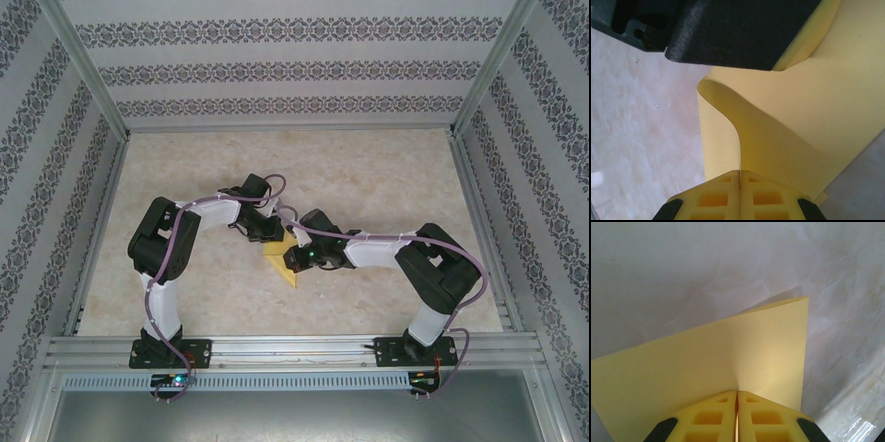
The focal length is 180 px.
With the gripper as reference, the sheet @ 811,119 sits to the right.
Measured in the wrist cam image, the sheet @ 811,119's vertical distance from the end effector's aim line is 3 centimeters up.
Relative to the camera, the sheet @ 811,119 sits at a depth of 9 centimeters.
